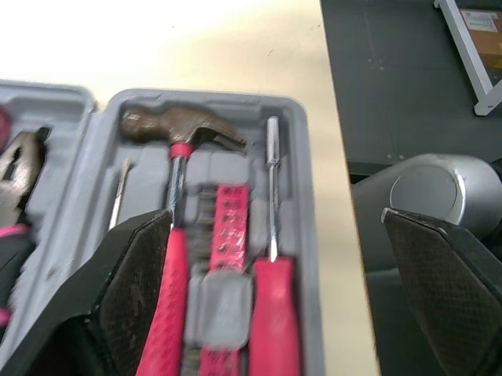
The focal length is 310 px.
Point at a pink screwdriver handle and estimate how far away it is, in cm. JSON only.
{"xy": [274, 340], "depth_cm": 13.3}
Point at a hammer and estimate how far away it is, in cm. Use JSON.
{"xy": [189, 127], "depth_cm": 17.9}
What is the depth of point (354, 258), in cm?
16.9
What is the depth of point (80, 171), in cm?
16.1
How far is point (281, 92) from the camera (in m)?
0.216
